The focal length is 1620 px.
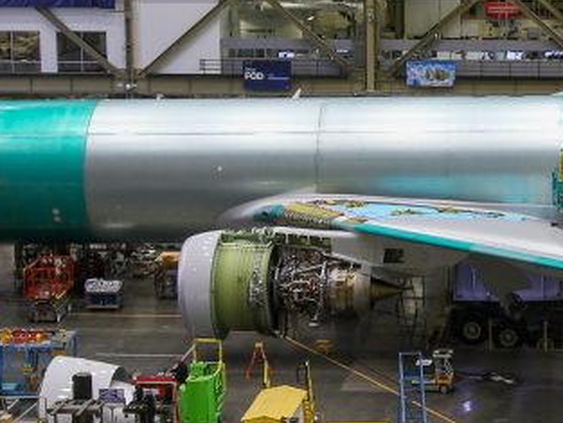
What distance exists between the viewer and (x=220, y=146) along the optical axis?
3881cm

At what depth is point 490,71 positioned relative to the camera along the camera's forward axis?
50827mm

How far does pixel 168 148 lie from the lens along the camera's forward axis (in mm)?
39065

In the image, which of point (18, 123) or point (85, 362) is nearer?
point (85, 362)

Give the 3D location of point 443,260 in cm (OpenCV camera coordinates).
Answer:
(347, 105, 3476)

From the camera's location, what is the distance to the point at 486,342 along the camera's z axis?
36.8 m

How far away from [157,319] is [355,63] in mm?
14874

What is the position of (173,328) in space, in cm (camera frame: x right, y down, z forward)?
(-250, 276, 3920)

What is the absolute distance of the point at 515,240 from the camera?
33.0m

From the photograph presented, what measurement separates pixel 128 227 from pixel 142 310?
92.9 inches

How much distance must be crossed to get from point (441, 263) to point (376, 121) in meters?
5.21

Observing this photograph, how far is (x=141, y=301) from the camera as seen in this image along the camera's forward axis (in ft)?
138

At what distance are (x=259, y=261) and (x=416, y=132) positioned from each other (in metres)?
5.53

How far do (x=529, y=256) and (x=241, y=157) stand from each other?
9224 mm

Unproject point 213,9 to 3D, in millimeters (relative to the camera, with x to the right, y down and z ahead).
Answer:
(-2135, -6392, 52000)

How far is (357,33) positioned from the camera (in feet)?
169

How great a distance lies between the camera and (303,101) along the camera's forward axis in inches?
1596

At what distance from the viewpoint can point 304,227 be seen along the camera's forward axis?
119ft

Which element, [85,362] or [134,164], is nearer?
[85,362]

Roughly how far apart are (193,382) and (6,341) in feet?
17.2
